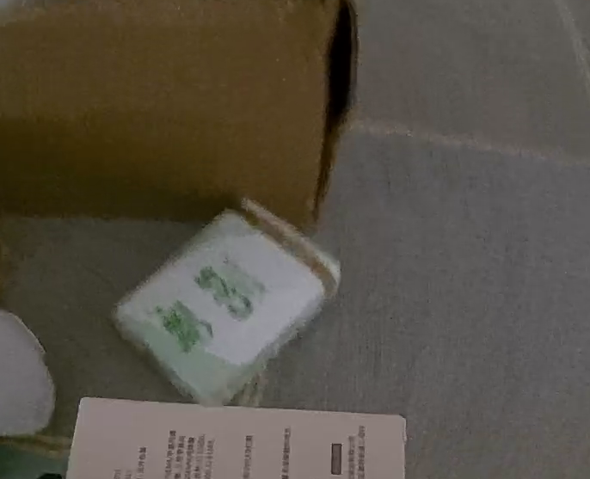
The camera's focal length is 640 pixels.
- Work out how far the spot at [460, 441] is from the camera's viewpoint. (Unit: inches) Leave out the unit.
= 7.7
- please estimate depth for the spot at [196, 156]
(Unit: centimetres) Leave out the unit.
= 20.7
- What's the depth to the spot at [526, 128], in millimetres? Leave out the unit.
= 282
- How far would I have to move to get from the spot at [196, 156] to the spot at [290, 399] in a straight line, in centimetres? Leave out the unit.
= 8.5
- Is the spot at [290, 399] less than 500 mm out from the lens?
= Yes
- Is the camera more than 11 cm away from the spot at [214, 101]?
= Yes
